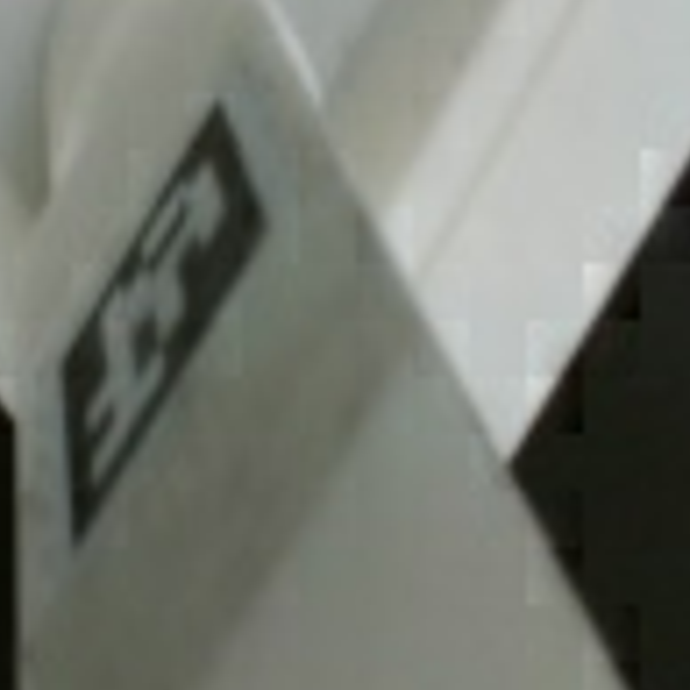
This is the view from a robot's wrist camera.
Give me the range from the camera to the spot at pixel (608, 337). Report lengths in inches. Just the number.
7.3
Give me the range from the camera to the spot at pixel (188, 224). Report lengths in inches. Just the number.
3.5
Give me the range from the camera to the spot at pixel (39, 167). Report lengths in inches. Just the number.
5.9
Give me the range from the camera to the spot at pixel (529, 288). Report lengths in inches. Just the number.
5.7
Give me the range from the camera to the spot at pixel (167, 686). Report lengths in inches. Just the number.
2.6
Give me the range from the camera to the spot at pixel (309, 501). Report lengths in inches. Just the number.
2.5
